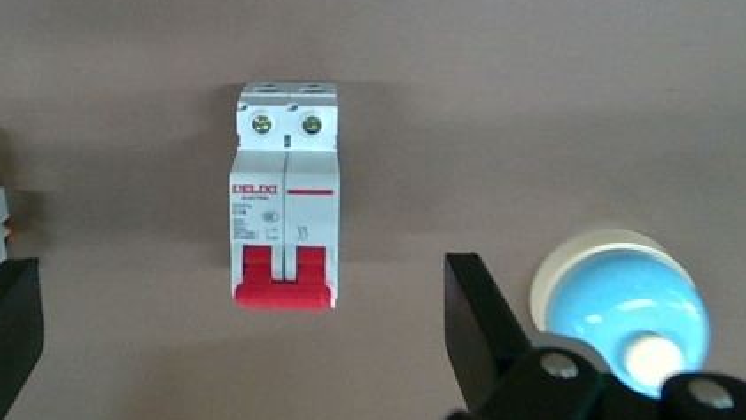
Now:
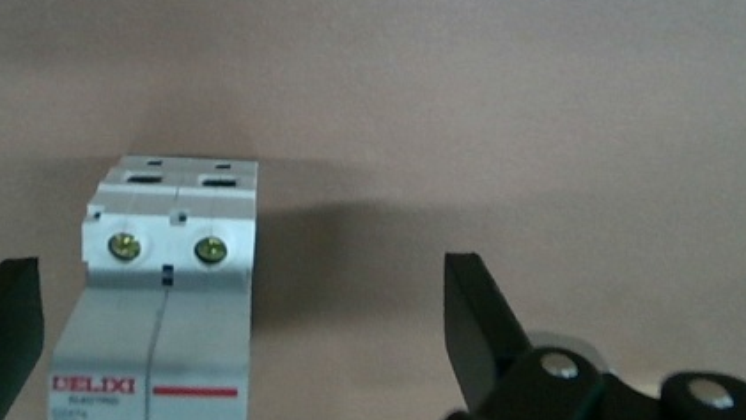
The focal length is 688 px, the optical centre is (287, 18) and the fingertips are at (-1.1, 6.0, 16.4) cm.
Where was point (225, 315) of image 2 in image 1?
[323, 156]
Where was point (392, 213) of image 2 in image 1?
[426, 114]
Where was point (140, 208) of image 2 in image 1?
[269, 102]
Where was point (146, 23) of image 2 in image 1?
out of view
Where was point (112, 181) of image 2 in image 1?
[248, 91]
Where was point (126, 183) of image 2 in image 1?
[256, 92]
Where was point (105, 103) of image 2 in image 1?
[236, 49]
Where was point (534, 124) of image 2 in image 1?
[518, 52]
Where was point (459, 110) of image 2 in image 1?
[467, 45]
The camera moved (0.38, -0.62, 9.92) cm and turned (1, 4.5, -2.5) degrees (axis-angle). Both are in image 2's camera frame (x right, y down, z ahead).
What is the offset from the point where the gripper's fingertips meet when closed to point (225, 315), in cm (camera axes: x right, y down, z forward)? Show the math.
Same point in image 1: (323, 156)
Lens distortion: small
Without the rotation = (323, 156) rotated by (-1, -4.5, 2.5) degrees = (263, 169)
Parallax in y = 169 − 315 = -146 px
Pixels from centre = 169 − 18 = 151 px
Depth = (focal length × move down − pixels from centre × move ahead) ÷ parallax = (688 × (-0.62) − 151 × 9.92) ÷ (-146) = (-426.56 − 1497.92) ÷ (-146) = -1924.48 ÷ (-146) = 13.2 cm
Right of the camera = (x − centre x) × depth ÷ focal length = (225 − 287) × 13.2 ÷ 688 = -1.2 cm
Down from the camera = (y − centre y) × depth ÷ focal length = (315 − 18) × 13.2 ÷ 688 = 5.7 cm
Offset = (right, down, depth) − fingertips = (-1.2, 5.7, 13.2) − (-1.1, 6.0, 16.4) = (-0.1, -0.3, -3.2) cm
Would the fingertips close on that exact spot? maybe
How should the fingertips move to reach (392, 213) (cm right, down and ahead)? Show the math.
Same point in image 1: (426, 114)
Lens distortion: small
Without the rotation = (426, 114) rotated by (-1, -4.5, 2.5) degrees = (366, 130)
Parallax in y = 130 − 213 = -83 px
Pixels from centre = 130 − 18 = 112 px
Depth = (focal length × move down − pixels from centre × move ahead) ÷ parallax = (688 × (-0.62) − 112 × 9.92) ÷ (-83) = (-426.56 − 1111.04) ÷ (-83) = -1537.6 ÷ (-83) = 18.5 cm
Right of the camera = (x − centre x) × depth ÷ focal length = (392 − 287) × 18.5 ÷ 688 = 2.8 cm
Down from the camera = (y − centre y) × depth ÷ focal length = (213 − 18) × 18.5 ÷ 688 = 5.2 cm
Offset = (right, down, depth) − fingertips = (2.8, 5.2, 18.5) − (-1.1, 6.0, 16.4) = (3.9, -0.8, 2.1) cm
Would the fingertips close on that exact spot? no
